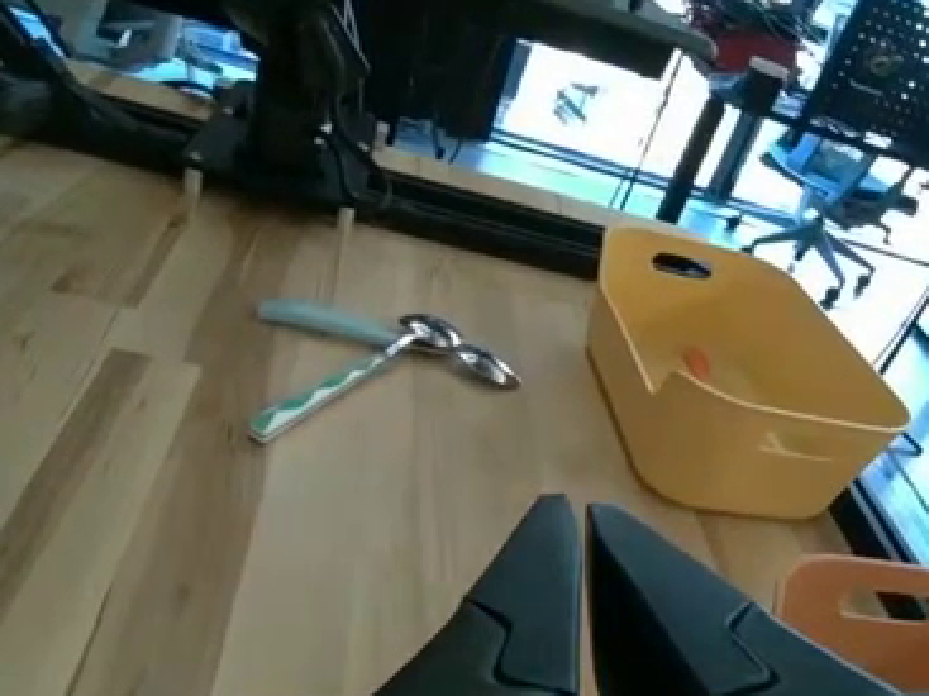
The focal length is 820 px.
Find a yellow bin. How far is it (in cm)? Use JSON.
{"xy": [755, 411], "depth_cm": 39.6}
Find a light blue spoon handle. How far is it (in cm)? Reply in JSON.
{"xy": [289, 312], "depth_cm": 47.5}
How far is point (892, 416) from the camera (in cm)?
44.8
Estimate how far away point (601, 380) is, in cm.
52.2
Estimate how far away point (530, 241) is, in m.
0.645
